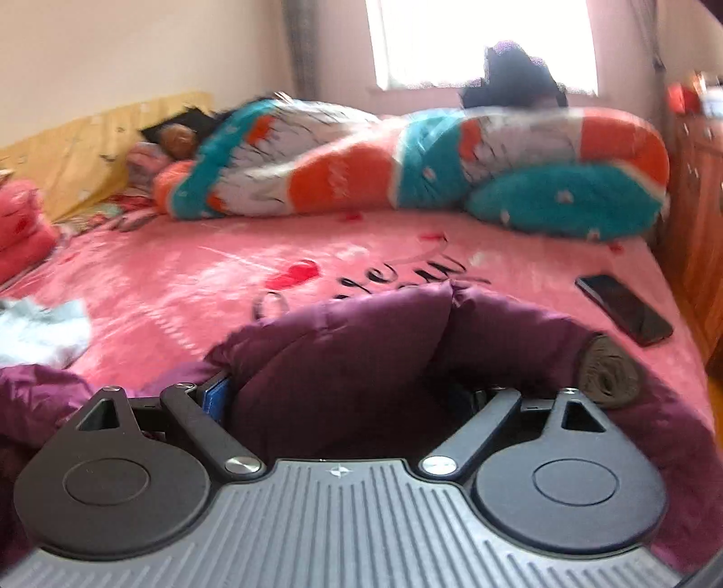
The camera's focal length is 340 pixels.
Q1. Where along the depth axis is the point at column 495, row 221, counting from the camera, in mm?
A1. 408

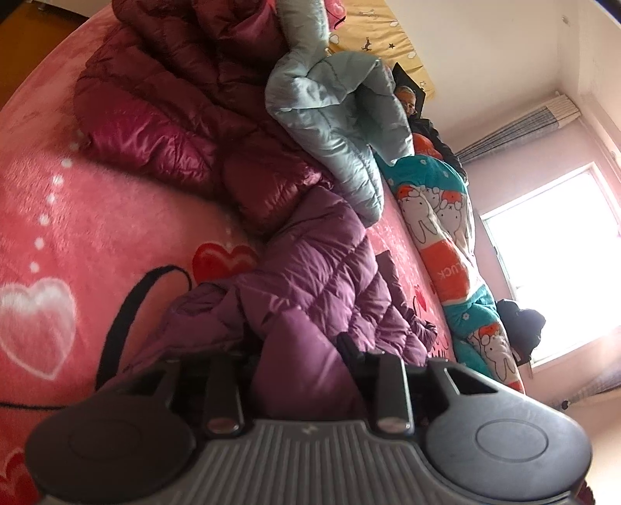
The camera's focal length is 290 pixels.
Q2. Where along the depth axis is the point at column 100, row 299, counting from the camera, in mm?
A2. 137

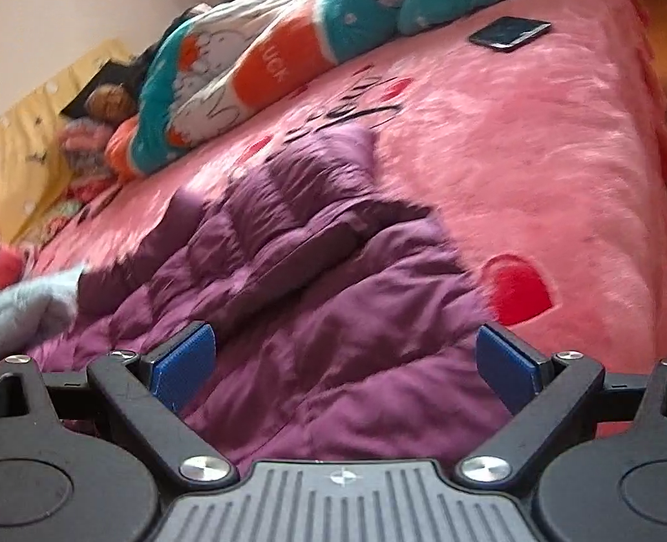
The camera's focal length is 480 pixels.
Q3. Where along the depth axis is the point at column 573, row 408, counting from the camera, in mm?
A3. 74

